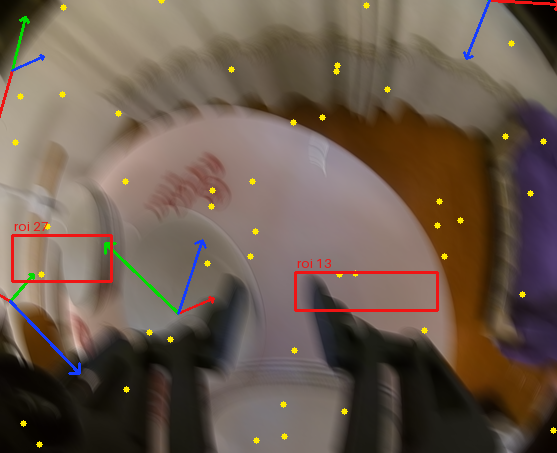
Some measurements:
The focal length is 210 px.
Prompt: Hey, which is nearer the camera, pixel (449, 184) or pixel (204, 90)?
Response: pixel (449, 184)

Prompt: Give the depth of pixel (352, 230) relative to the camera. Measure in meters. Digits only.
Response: 0.146

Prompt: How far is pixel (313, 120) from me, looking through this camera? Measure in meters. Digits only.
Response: 0.831

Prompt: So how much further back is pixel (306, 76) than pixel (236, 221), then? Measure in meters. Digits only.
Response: 0.500

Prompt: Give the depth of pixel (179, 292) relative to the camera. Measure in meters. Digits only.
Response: 0.145

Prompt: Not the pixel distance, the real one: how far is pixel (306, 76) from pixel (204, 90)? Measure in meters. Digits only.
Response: 0.470

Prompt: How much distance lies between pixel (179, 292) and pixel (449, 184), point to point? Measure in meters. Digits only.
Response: 0.986

